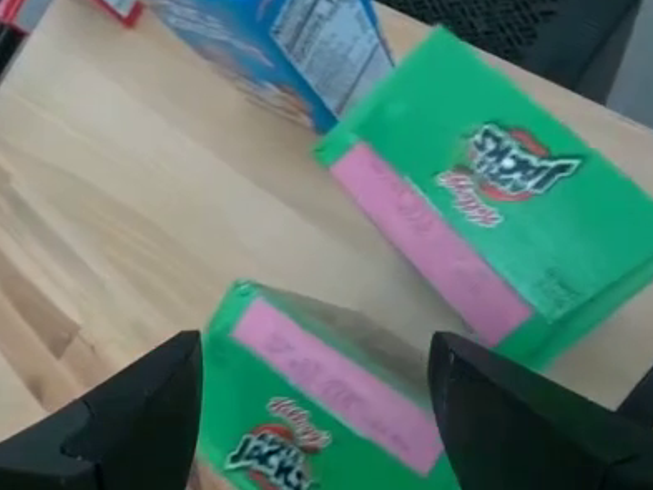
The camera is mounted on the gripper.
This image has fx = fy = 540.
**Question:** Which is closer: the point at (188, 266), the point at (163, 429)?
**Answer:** the point at (163, 429)

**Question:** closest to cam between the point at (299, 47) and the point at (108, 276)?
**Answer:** the point at (299, 47)

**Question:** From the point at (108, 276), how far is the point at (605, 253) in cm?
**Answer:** 45 cm

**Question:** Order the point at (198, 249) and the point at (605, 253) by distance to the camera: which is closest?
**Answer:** the point at (605, 253)

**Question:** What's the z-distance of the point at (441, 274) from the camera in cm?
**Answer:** 12 cm

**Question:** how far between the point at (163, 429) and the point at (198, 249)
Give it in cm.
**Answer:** 21 cm

